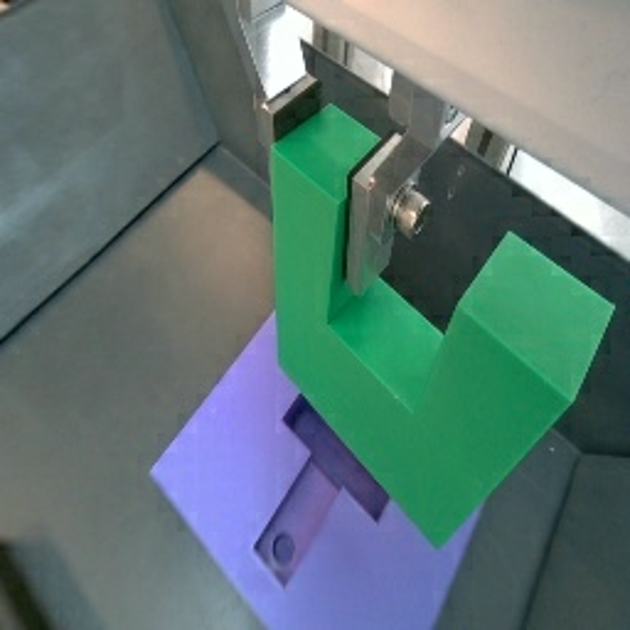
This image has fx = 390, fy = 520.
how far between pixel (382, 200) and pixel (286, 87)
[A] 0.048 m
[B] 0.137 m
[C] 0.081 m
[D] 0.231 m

[A]

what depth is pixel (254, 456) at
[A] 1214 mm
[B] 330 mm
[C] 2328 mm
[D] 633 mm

[B]

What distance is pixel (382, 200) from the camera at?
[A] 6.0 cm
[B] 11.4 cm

[B]

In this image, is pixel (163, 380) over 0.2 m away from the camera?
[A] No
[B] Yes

[B]

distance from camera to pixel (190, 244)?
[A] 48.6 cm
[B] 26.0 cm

[A]

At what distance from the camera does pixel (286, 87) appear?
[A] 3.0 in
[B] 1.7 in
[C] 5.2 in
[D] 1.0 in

[C]

